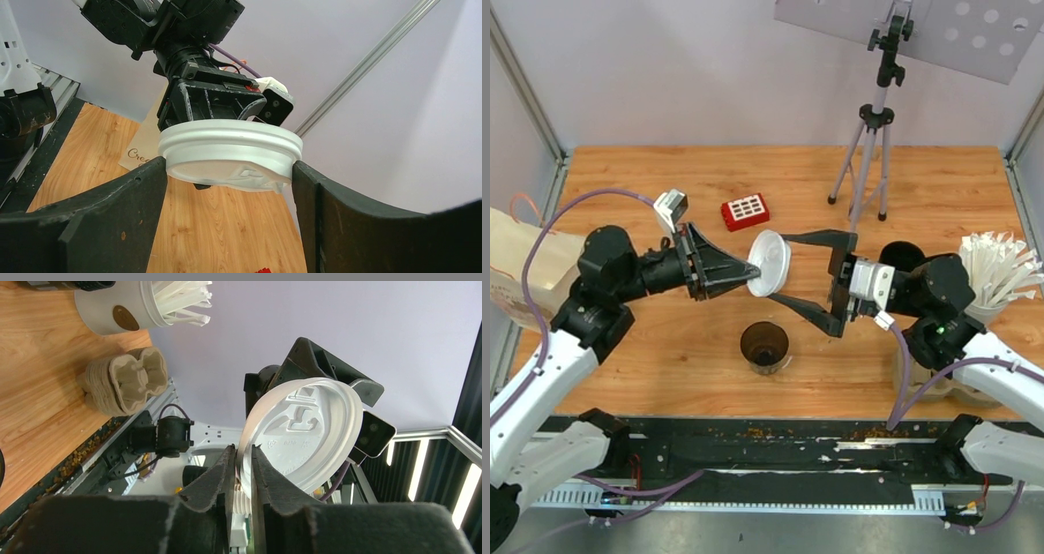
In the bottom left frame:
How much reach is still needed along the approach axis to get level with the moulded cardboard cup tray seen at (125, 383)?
28.3 cm.
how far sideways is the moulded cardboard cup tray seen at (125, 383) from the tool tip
Left by 24.0 cm.
